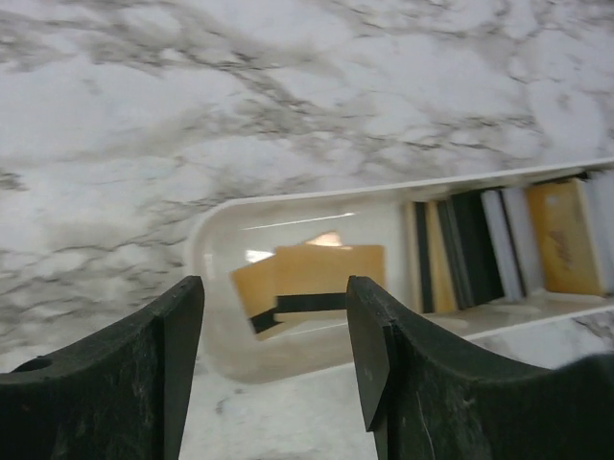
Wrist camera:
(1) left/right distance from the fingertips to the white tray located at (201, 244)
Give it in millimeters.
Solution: 58 mm left
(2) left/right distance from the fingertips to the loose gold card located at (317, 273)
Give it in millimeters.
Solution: 25 mm right
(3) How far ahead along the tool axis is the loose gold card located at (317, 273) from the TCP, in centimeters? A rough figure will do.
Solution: 9 cm
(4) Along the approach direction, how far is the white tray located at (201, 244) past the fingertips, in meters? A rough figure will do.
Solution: 0.10 m
